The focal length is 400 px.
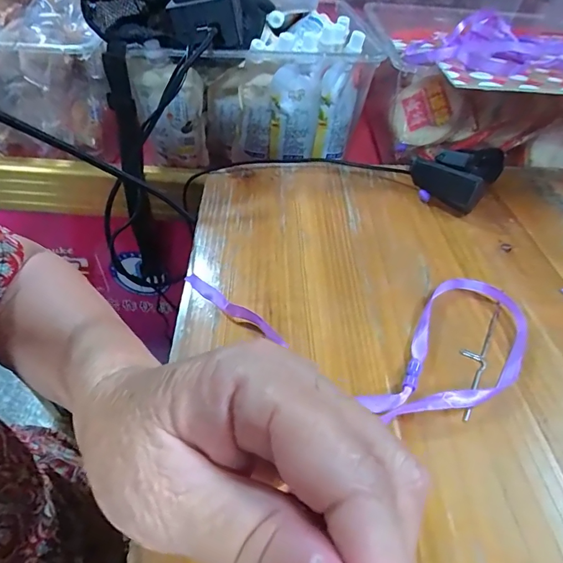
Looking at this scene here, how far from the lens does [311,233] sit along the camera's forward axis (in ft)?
1.175

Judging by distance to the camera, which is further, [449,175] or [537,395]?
[449,175]

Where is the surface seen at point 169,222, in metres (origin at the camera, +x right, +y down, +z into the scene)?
(-0.141, -0.074, 0.500)

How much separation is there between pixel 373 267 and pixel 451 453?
6.01 inches

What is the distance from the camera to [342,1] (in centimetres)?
62.6

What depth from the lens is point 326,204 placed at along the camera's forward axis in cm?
38.1

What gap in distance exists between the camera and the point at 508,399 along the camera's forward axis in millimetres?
244

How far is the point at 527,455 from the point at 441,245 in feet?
0.586

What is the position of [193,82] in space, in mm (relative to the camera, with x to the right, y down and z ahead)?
(-95, -216, 434)

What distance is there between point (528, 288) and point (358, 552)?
0.992 ft

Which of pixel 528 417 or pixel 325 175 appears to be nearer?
pixel 528 417

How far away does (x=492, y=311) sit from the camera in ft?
0.975

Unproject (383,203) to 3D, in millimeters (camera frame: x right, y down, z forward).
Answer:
(101, -77, 396)

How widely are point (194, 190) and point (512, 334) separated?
36.1 centimetres

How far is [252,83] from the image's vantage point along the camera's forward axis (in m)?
0.447

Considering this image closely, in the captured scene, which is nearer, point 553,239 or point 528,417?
point 528,417

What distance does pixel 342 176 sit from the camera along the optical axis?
43.4cm

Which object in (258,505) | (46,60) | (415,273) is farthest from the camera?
(46,60)

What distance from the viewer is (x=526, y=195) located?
1.374 ft

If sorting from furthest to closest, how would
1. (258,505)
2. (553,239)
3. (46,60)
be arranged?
(46,60) → (553,239) → (258,505)

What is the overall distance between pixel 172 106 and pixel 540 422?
0.454 m

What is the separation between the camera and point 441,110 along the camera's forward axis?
47.0 cm

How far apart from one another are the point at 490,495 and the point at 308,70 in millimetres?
430
